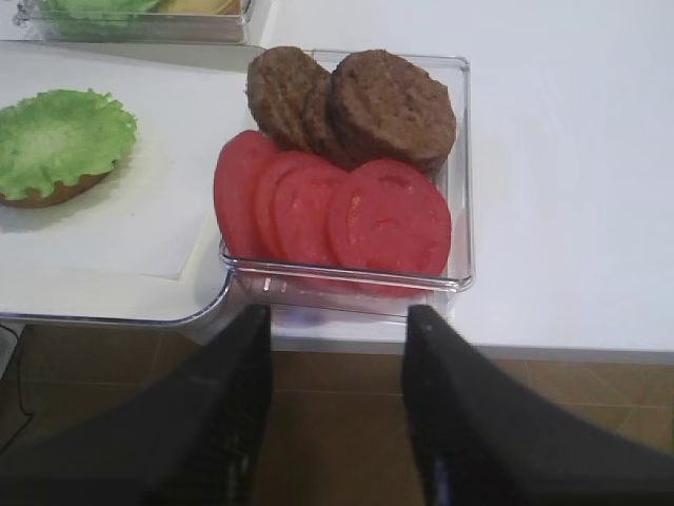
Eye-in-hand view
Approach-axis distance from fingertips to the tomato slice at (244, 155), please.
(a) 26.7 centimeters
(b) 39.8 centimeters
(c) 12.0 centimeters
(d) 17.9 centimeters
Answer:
d
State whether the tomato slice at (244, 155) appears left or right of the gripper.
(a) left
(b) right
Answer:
a
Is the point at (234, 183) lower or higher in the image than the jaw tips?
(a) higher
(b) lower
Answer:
a
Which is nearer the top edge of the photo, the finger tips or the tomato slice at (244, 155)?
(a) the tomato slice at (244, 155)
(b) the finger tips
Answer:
a
